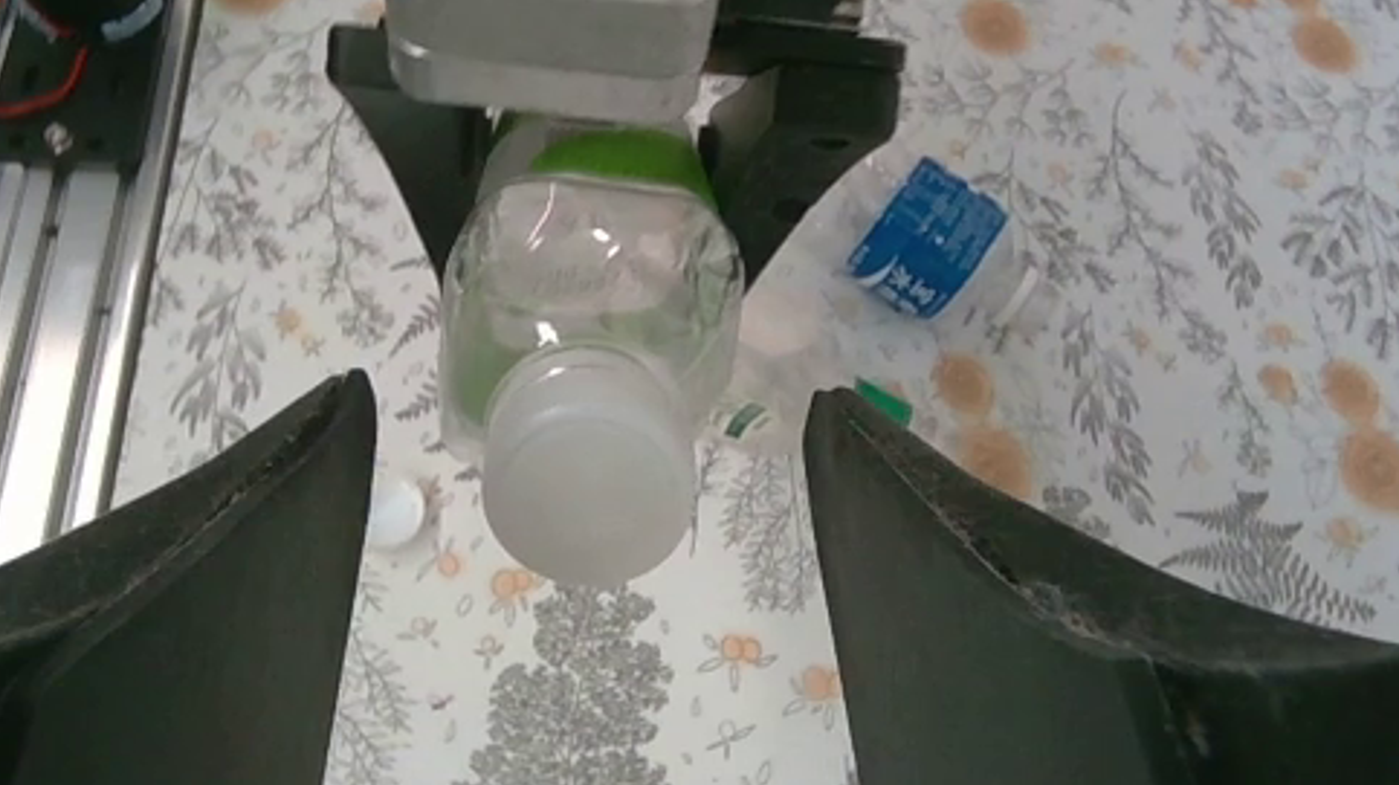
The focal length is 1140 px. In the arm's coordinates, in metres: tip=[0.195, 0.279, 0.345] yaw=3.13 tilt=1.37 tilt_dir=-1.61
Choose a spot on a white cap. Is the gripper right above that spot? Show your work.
White cap: at (592, 479)
Spot straight below the gripper: (568, 471)
Error right in the picture ≈ 0.004 m
Error up in the picture ≈ 0.000 m
Picture right, in the arm's axes = (cos(yaw), sin(yaw)) = (cos(3.13), sin(3.13)) = (-1.000, 0.012)
Picture up, in the arm's axes = (-sin(yaw), cos(yaw)) = (-0.012, -1.000)
Move = error right * picture right + error up * picture up = 0.004 * (-1.000, 0.012) + 0.000 * (-0.012, -1.000) = (-0.004, 0.000) m
New position = tip + move = (0.195, 0.279) + (-0.004, 0.000) = (0.191, 0.279) m
Length of the move = sqrt((-0.004)^2 + 0.000^2) = 0.004 m
Lined up (within 0.02 m)? 0.004 < 0.02, so yes
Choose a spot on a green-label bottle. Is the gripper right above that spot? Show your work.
Green-label bottle: at (592, 253)
Spot straight below the gripper: (568, 471)
Error right in the picture ≈ 0.005 m
Error up in the picture ≈ 0.046 m
Picture right, in the arm's axes = (cos(yaw), sin(yaw)) = (cos(3.13), sin(3.13)) = (-1.000, 0.012)
Picture up, in the arm's axes = (-sin(yaw), cos(yaw)) = (-0.012, -1.000)
Move = error right * picture right + error up * picture up = 0.005 * (-1.000, 0.012) + 0.046 * (-0.012, -1.000) = (-0.006, -0.046) m
New position = tip + move = (0.195, 0.279) + (-0.006, -0.046) = (0.189, 0.233) m
Length of the move = sqrt((-0.006)^2 + (-0.046)^2) = 0.046 m
Lined up (within 0.02 m)? 0.046 >= 0.02, so no
